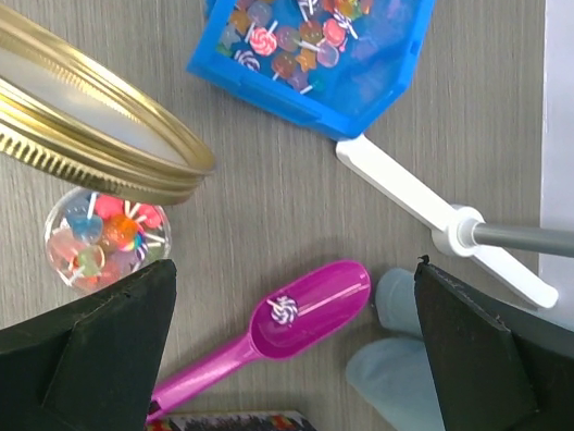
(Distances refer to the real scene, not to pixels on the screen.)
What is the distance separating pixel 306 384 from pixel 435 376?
32.9 centimetres

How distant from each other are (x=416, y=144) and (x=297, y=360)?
0.865 ft

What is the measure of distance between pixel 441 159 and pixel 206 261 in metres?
0.287

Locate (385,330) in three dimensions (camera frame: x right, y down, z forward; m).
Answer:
(0.108, 0.126, 0.461)

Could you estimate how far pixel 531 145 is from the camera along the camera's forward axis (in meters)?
0.533

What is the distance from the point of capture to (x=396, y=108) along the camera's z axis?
45.3cm

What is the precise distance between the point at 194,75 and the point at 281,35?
89 mm

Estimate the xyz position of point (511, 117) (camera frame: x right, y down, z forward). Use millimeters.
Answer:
(279, -122, 517)

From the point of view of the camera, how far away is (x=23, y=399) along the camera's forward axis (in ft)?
0.228

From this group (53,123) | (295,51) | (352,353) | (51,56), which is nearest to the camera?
(53,123)

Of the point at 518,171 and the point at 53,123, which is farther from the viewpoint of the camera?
the point at 518,171

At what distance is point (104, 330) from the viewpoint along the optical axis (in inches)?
3.84

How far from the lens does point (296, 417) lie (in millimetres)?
408

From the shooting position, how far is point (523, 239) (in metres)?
0.391

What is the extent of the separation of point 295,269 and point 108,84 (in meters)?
0.298

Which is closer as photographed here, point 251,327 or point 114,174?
point 114,174

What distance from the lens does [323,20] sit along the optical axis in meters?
0.405

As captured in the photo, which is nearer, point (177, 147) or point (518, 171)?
point (177, 147)

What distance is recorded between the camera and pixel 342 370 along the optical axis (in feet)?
1.458

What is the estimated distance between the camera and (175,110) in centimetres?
36.8

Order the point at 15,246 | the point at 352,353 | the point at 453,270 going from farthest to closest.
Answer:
the point at 453,270 > the point at 352,353 > the point at 15,246

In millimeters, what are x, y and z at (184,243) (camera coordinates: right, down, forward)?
(-90, 24, 377)

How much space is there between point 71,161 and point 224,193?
1.015 ft
